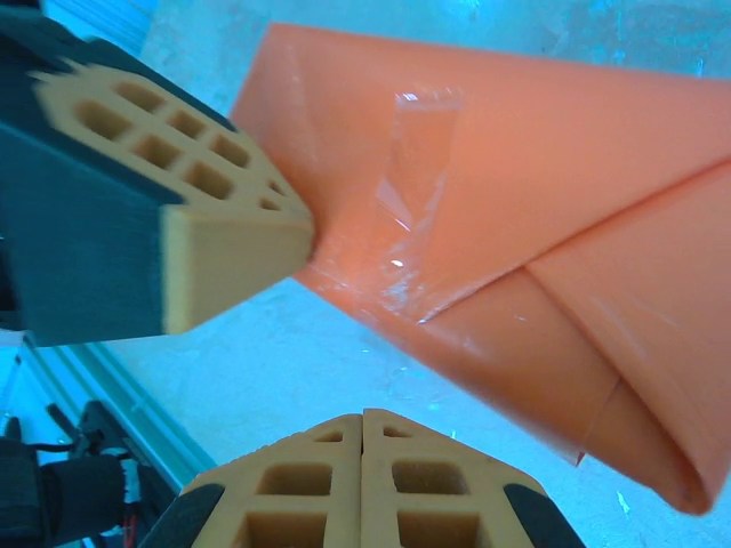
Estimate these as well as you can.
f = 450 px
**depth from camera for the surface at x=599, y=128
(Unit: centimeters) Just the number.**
8.2

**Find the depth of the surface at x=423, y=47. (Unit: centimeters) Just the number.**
11.0

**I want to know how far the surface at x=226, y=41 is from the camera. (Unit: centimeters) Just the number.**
43.8

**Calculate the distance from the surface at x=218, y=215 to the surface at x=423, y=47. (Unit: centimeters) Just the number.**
6.5

